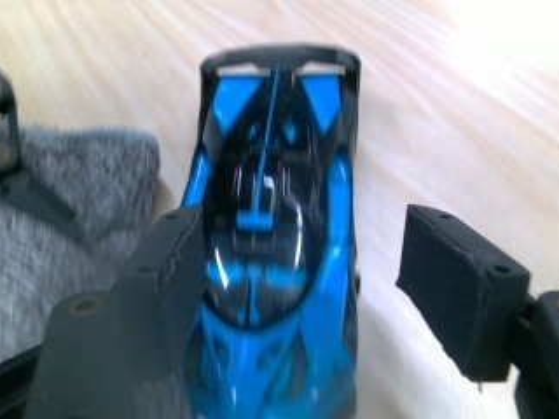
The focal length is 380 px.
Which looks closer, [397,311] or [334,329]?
[334,329]

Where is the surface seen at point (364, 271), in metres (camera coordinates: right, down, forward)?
(0.032, 0.023, 0.144)

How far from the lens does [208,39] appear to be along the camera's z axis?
22.7 centimetres

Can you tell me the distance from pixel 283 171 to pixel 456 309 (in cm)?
7.6

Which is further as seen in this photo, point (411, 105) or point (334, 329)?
point (411, 105)

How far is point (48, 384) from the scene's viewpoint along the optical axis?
0.139ft

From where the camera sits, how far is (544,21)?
20.7 cm

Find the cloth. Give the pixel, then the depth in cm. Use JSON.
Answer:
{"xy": [6, 254], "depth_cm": 11.3}

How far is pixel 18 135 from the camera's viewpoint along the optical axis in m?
0.124

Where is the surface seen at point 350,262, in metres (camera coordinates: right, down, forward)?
(0.023, 0.017, 0.122)

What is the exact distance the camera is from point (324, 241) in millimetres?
124

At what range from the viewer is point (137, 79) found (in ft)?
0.701

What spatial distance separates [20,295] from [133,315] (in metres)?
0.076

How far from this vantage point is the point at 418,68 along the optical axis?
0.646 ft

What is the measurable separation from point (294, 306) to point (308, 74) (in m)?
0.095

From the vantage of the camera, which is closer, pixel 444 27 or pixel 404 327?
pixel 404 327

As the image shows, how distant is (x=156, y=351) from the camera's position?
62 millimetres

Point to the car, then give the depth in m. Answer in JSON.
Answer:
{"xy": [276, 236], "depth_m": 0.123}

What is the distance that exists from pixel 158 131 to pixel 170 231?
5.18 inches
